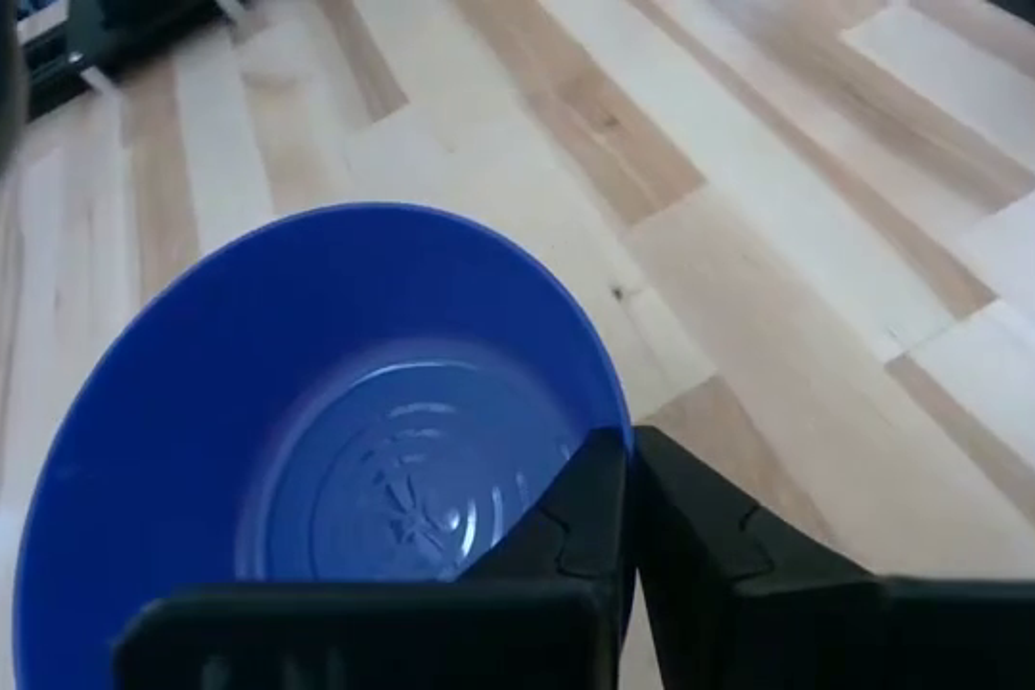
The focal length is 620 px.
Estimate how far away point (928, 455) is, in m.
0.179
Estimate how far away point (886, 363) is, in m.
0.195
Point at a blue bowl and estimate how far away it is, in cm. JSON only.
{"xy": [345, 399], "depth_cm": 15.9}
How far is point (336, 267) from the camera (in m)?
0.142
